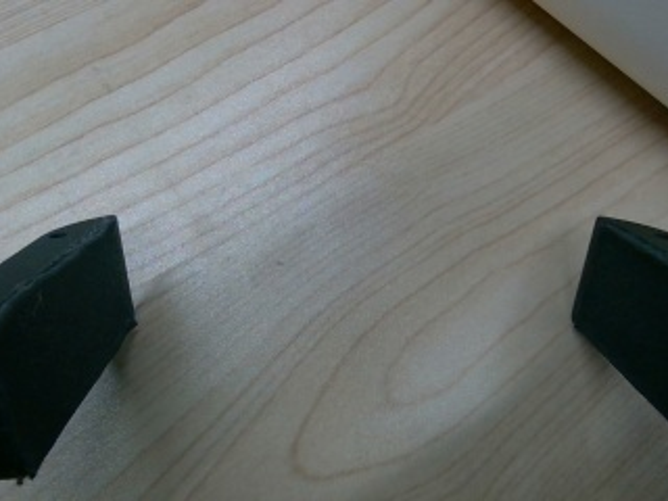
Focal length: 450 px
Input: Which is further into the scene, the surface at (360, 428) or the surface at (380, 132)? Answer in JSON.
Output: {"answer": "surface at (380, 132)"}
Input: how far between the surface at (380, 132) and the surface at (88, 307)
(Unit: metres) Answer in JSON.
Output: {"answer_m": 0.08}
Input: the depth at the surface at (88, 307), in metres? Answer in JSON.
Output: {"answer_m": 0.07}
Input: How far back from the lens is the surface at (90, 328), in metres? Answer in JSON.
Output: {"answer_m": 0.07}
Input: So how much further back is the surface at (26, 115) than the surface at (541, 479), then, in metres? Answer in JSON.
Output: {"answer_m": 0.03}
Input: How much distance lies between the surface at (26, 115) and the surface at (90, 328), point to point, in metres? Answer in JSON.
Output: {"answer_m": 0.07}
